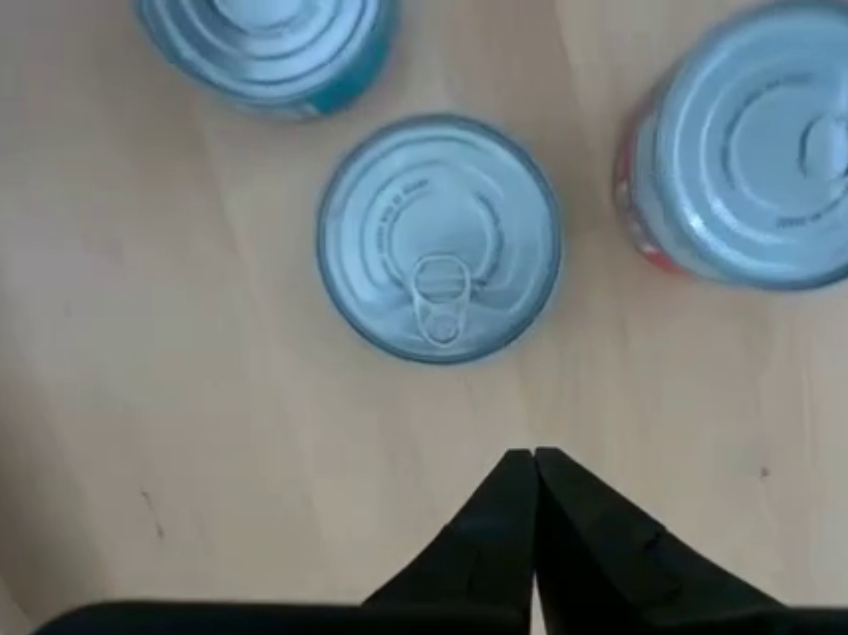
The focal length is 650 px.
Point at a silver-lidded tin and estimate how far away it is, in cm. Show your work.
Location: (288, 56)
Endpoints: (169, 59), (384, 59)
Size in the image = 384 - 169 = 215 px
Real size ~ 7.2 cm
Depth = focal length * real size / size in the image = 650 * 7.2 / 215 = 21.8 cm
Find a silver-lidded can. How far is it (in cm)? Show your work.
Location: (439, 217)
Endpoints: (440, 116), (440, 364)
Size in the image = 364 - 116 = 248 px
Real size ~ 8.6 cm
Depth = focal length * real size / size in the image = 650 * 8.6 / 248 = 22.5 cm
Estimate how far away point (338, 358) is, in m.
0.261
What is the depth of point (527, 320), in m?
0.229
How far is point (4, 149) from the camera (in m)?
0.246
